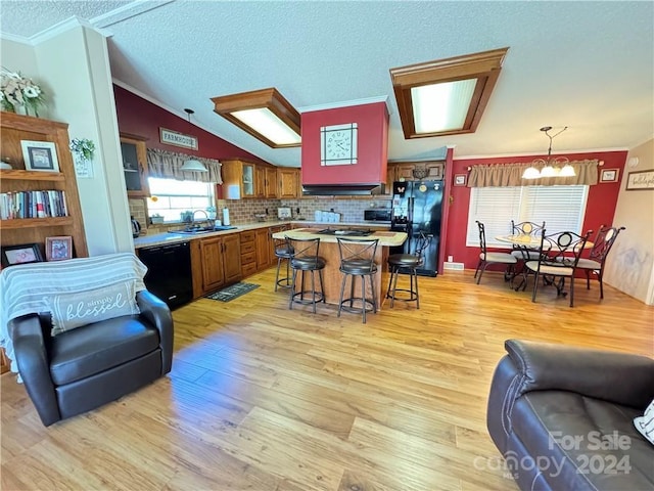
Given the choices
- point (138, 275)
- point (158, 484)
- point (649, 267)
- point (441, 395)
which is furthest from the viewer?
point (649, 267)

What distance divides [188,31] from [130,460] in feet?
10.4

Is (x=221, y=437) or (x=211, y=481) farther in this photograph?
(x=221, y=437)

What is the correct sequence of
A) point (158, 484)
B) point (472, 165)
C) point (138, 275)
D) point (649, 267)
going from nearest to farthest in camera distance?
1. point (158, 484)
2. point (138, 275)
3. point (649, 267)
4. point (472, 165)

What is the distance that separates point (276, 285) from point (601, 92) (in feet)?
14.3

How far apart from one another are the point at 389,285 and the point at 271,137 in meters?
3.17

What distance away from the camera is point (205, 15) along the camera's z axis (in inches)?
83.3

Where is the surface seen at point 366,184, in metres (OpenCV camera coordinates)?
(0.49, -0.75, 3.23)

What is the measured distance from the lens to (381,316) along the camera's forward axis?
3.14 m

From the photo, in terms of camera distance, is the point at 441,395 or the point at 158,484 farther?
the point at 441,395

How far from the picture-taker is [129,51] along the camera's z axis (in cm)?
257

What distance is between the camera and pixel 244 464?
4.54 feet

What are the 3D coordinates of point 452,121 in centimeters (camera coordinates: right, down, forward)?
(171, -169, 355)

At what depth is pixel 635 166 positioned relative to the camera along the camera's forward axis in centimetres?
389

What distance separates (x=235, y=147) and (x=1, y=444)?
4.51 meters

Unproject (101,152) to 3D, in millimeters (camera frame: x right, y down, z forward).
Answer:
(-1959, -804, 2264)

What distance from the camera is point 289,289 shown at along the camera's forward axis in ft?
13.0

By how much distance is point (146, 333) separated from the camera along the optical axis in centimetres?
189

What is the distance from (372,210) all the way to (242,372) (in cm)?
414

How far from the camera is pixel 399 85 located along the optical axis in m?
2.60

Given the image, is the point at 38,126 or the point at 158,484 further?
the point at 38,126

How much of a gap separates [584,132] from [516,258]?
1954 millimetres

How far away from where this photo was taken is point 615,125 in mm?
3391
